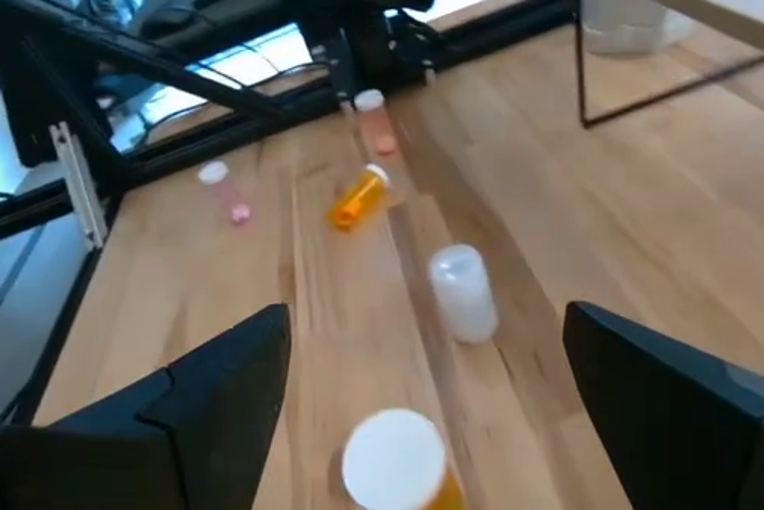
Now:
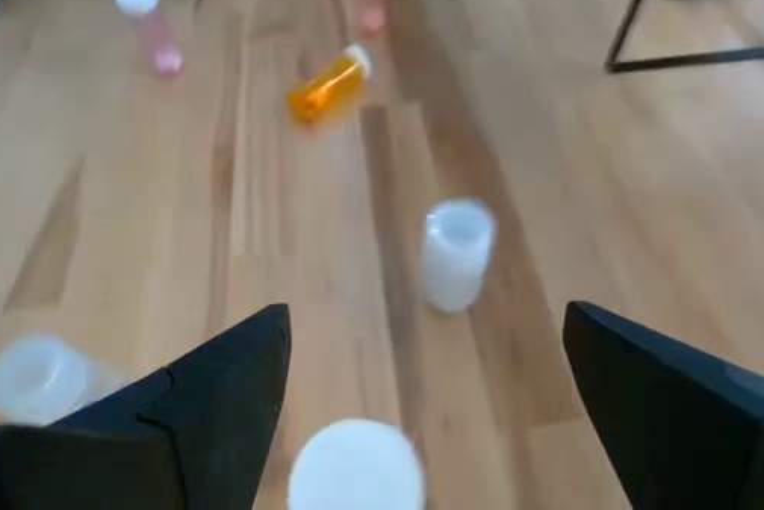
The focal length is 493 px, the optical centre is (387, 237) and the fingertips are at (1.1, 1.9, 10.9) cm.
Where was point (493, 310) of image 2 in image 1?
[514, 337]
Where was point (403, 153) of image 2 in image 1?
[425, 235]
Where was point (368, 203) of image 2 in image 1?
[402, 278]
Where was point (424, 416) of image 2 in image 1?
[467, 430]
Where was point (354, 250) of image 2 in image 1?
[395, 314]
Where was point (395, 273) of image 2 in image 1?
[429, 324]
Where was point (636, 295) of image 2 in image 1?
[645, 304]
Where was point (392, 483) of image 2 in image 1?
[422, 461]
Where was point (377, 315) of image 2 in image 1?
[419, 360]
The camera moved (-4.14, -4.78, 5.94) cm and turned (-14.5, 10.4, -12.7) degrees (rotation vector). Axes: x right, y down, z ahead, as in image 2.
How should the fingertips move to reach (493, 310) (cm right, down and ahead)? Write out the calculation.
In image 1: (514, 337)
Lens distortion: small
With the camera's turn undone = (514, 337) rotated by (14.5, -10.4, 12.7) degrees = (410, 225)
Shift in y = 225 - 310 = -85 px
Pixels from centre = 225 - 237 = -12 px
Depth = (focal length · move down - pixels from centre · move ahead) / shift = (493 · (-4.78) - (-12) · 5.94) / (-85) = (-2356.54 - (-71.28)) / (-85) = -2285.26 / (-85) = 26.9 cm
Right of the camera = (x - centre x) · depth / focal length = (493 - 387) · 26.9 / 493 = 5.8 cm
Down from the camera = (y - centre y) · depth / focal length = (310 - 237) · 26.9 / 493 = 4.0 cm
Offset = (right, down, depth) - fingertips = (5.8, 4.0, 26.9) - (1.1, 1.9, 10.9) = (4.7, 2.1, 16.0) cm
If I closed now, would that point be between the fingertips? no
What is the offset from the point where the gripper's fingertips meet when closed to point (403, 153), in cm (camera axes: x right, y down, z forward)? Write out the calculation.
In image 1: (425, 235)
Lens distortion: small
With the camera's turn undone = (425, 235) rotated by (14.5, -10.4, 12.7) degrees = (349, 107)
Shift in x = 349 - 403 = -54 px
Pixels from centre = 349 - 387 = -38 px
Depth = (focal length · move right - pixels from centre · move ahead) / shift = (493 · (-4.14) - (-38) · 5.94) / (-54) = (-2041.02 - (-225.72)) / (-54) = -1815.3 / (-54) = 33.6 cm
Right of the camera = (x - centre x) · depth / focal length = (403 - 387) · 33.6 / 493 = 1.1 cm
Down from the camera = (y - centre y) · depth / focal length = (153 - 237) · 33.6 / 493 = -5.7 cm
Offset = (right, down, depth) - fingertips = (1.1, -5.7, 33.6) - (1.1, 1.9, 10.9) = (0.0, -7.6, 22.7) cm
If I closed now, would that point be between the fingertips? no
